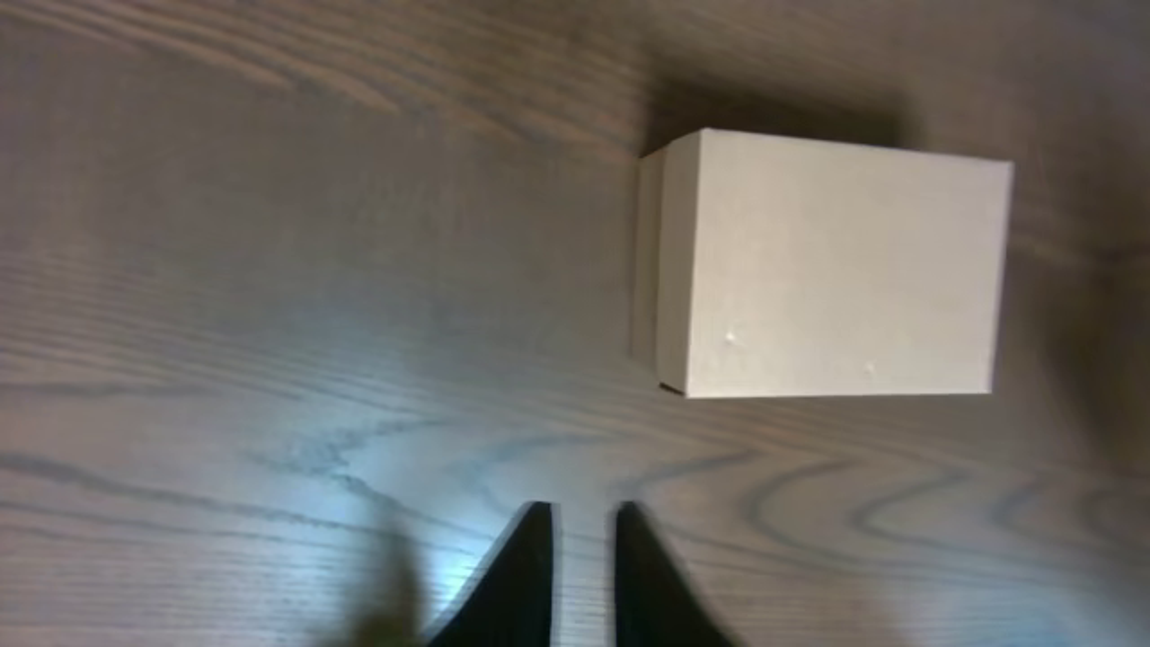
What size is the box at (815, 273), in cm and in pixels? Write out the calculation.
Real size ≈ 21.2 cm
Edge pixels: (637, 256), (998, 292)
Size in pixels = √((998 - 637)² + (292 - 256)²) = 363 px
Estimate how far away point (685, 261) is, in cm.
29.8
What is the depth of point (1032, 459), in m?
0.490
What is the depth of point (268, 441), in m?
0.349
